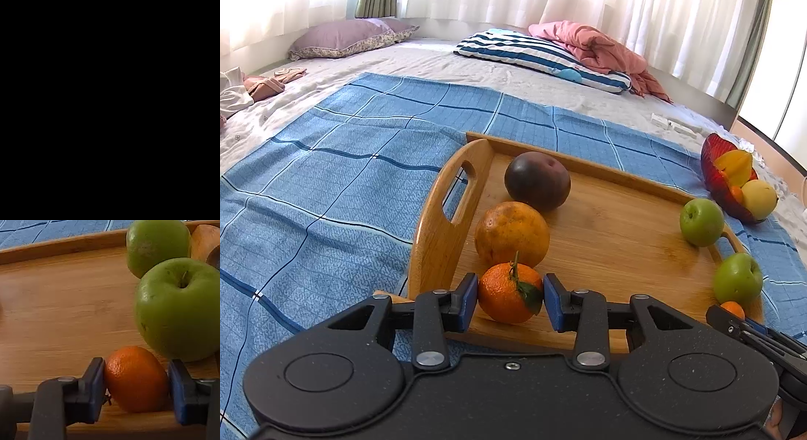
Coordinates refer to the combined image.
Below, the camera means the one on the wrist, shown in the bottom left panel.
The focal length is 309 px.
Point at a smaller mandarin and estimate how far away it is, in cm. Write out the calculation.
Location: (134, 376)
Edges: (131, 345), (141, 413)
Size in pixels = sqrt((141 - 131)**2 + (413 - 345)**2) = 69 px
Actual size ~ 3.1 cm
Depth = focal length * actual size / size in pixels = 309 * 3.1 / 69 = 13.9 cm
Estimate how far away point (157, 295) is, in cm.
16.7
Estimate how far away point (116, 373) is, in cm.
13.0
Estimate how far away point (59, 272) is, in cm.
32.1
